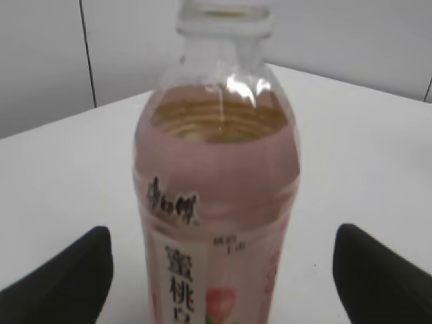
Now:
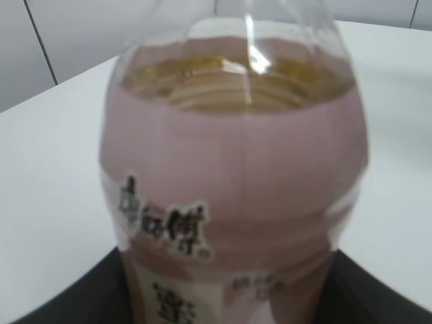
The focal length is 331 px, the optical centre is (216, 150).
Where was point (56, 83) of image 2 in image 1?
[95, 104]
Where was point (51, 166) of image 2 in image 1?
[80, 176]
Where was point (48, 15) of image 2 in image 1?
[100, 49]
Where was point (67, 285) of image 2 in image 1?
hidden
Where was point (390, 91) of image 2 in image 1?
[393, 156]
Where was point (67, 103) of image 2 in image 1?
[102, 125]
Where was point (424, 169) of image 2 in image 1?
[412, 229]
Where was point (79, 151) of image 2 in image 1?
[106, 167]
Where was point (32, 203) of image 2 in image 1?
[59, 205]
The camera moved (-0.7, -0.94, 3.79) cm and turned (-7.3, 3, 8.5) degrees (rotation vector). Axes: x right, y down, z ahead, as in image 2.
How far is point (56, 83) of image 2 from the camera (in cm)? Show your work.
Match in image 1: (95, 104)
Lens distortion: small
Without the rotation = (95, 104) rotated by (7.3, -3, -8.5) degrees = (63, 79)
Shift in x = 63 - 56 = 7 px, too small to triangulate
Estimated depth ~ 53.5 cm
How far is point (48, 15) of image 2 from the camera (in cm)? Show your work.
Match in image 1: (100, 49)
Lens distortion: small
Without the rotation = (100, 49) rotated by (7.3, -3, -8.5) degrees = (56, 19)
Shift in x = 56 - 48 = 8 px, too small to triangulate
Estimated depth ~ 49.1 cm
